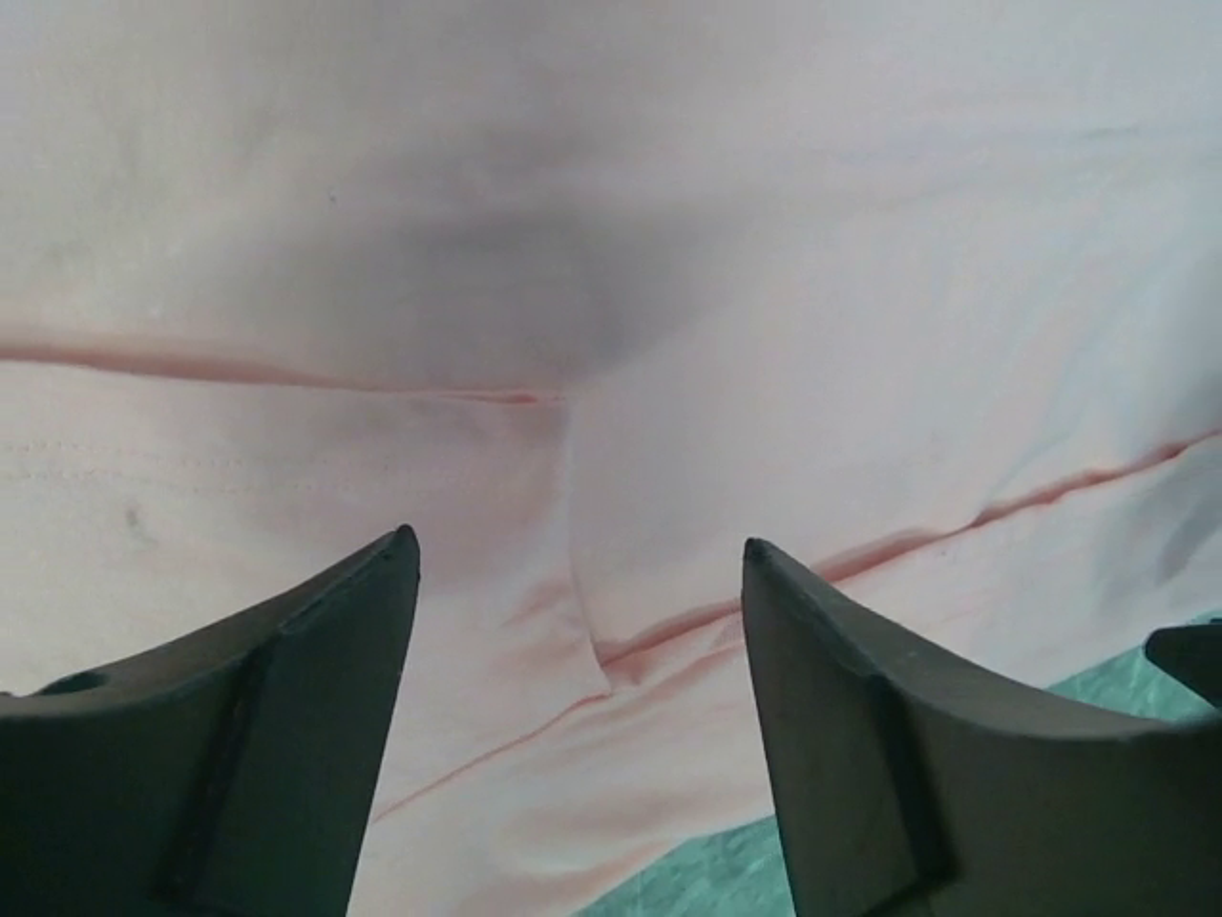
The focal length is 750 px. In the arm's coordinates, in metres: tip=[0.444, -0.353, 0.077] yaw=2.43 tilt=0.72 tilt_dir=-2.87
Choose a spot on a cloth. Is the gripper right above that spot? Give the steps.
Cloth: pixel (600, 295)
Spot straight below the gripper: (493, 471)
Gap right in the picture ≈ 0.030 m
Gap up in the picture ≈ 0.045 m
Picture right, in the arm's axes = (cos(yaw), sin(yaw)) = (cos(2.43), sin(2.43)) = (-0.757, 0.653)
Picture up, in the arm's axes = (-sin(yaw), cos(yaw)) = (-0.653, -0.757)
Move = gap right × picture right + gap up × picture up = 0.030 × (-0.757, 0.653) + 0.045 × (-0.653, -0.757) = (-0.052, -0.014) m
Goal = tip + move = (0.444, -0.353) + (-0.052, -0.014) = (0.392, -0.367) m
Distance to move = √((-0.052)² + (-0.014)²) = 0.054 m
Lined up (within 0.02 m)? 0.054 ≥ 0.02, so no
